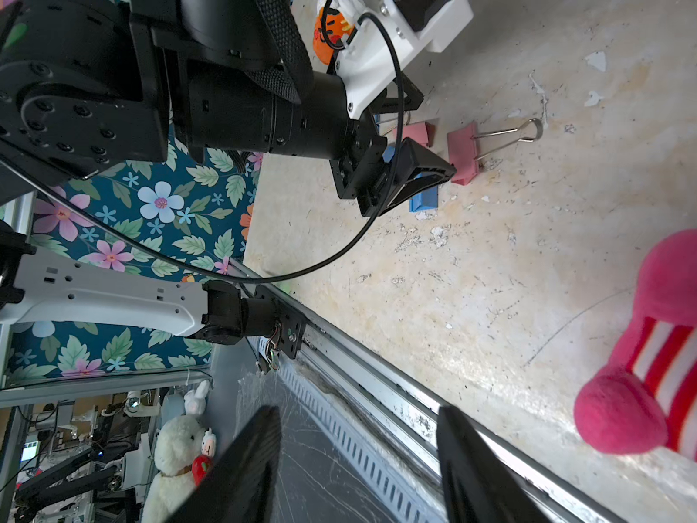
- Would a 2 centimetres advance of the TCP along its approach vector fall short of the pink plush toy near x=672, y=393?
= Yes
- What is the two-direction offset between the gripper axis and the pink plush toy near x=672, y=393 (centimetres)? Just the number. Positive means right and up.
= (15.1, -3.0)
